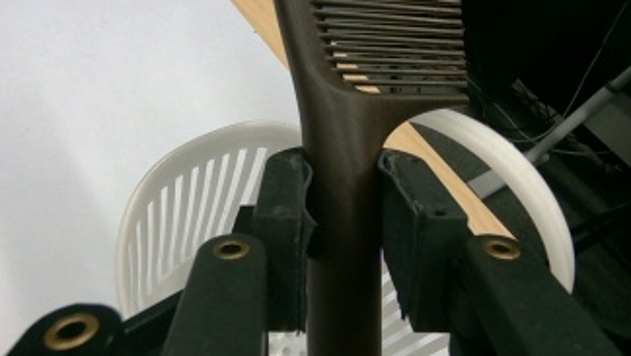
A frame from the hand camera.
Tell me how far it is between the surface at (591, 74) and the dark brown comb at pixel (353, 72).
The dark brown comb at pixel (353, 72) lies at a distance from the surface at (591, 74) of about 65.1 inches.
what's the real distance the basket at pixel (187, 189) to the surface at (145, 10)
distance from the basket at pixel (187, 189) to the surface at (145, 10) is roughly 8.9 inches
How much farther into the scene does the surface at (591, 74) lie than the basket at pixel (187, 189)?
The additional distance from the camera to the surface at (591, 74), beyond the basket at pixel (187, 189), is 49.8 inches.
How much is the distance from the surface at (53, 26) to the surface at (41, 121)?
The segment joining the surface at (53, 26) and the surface at (41, 121) has a length of 3.4 inches.
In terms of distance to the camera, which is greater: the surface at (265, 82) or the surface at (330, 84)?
When the surface at (265, 82) and the surface at (330, 84) are compared by camera distance, the farther is the surface at (265, 82).
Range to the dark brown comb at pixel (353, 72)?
The range from the camera to the dark brown comb at pixel (353, 72) is 3.3 inches.
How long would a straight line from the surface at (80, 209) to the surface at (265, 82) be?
Taking depth into account, the surface at (80, 209) and the surface at (265, 82) are 6.3 inches apart.
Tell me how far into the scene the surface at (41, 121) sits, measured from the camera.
In camera coordinates, the surface at (41, 121) has a depth of 9.1 inches.
